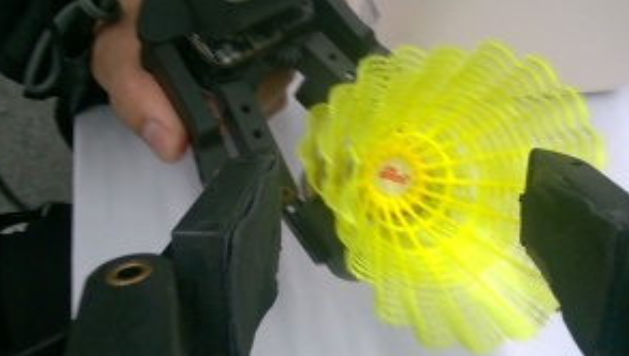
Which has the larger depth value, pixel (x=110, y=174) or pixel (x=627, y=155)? Pixel (x=627, y=155)
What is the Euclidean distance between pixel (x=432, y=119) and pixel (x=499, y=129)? 22 mm
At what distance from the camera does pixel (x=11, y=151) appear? 1019 mm
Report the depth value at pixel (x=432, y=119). 149 mm
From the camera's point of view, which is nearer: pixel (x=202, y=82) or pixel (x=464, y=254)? Pixel (x=464, y=254)
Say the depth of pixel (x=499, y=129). 137 mm
